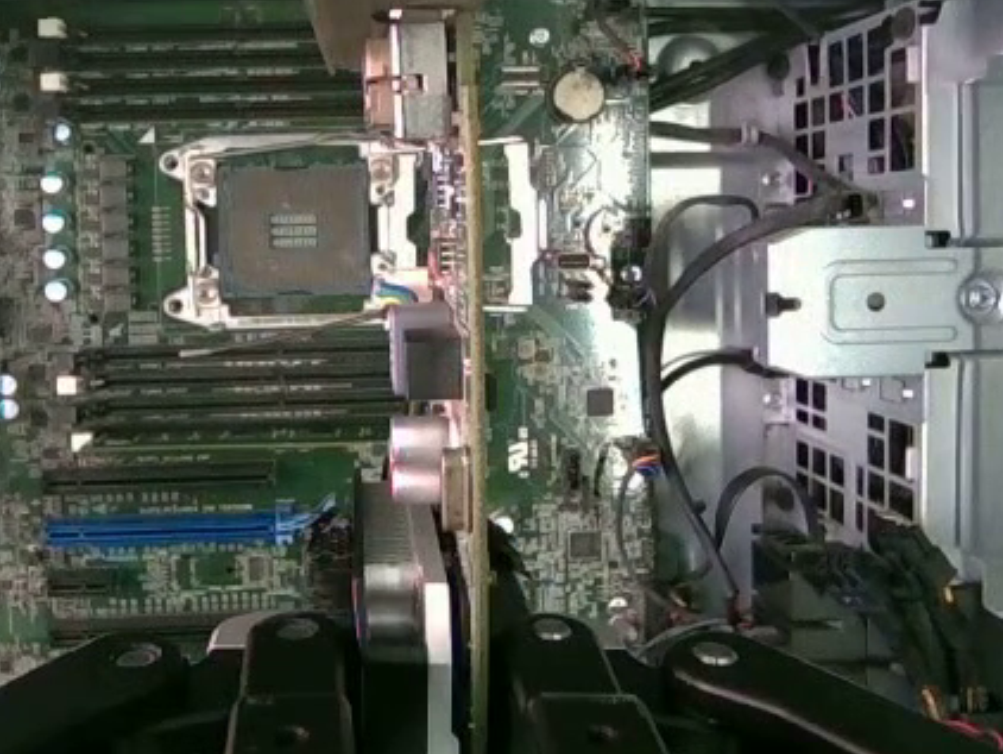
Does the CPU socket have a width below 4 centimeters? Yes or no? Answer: No.
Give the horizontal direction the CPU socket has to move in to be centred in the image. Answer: right
